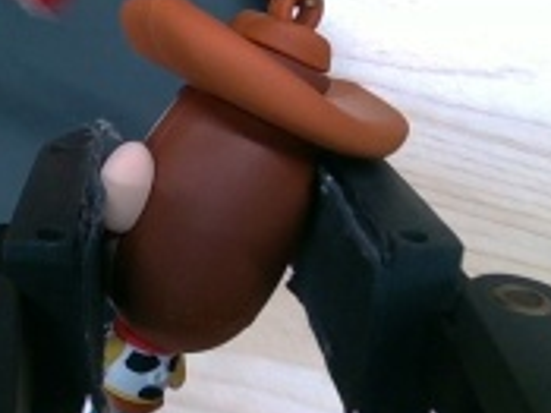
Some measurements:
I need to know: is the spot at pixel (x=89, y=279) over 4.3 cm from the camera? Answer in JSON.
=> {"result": true}
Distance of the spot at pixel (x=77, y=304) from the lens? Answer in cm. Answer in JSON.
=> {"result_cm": 7.4}
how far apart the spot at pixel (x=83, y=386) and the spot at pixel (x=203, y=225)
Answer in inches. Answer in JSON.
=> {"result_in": 1.0}
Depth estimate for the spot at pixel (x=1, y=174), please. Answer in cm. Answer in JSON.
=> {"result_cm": 22.2}
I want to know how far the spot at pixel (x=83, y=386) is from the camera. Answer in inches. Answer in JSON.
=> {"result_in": 3.0}
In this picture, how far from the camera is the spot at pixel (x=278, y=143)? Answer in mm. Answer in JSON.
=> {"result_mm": 92}
